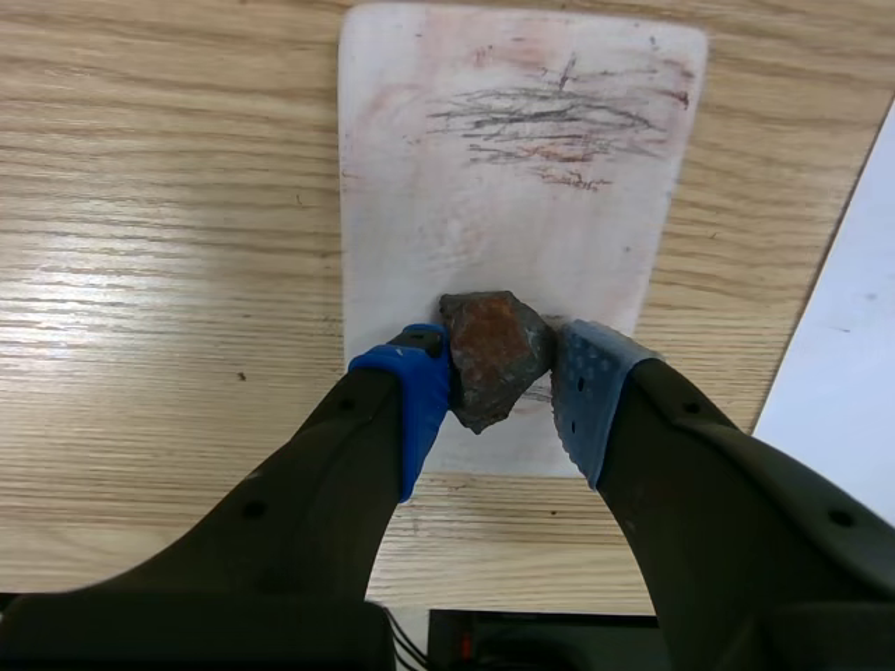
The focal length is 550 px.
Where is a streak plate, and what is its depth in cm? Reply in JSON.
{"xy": [421, 183], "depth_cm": 10.2}
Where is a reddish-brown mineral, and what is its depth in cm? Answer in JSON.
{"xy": [488, 348], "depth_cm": 12.6}
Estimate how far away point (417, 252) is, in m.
0.108
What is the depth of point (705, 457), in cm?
8.6
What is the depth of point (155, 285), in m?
0.127
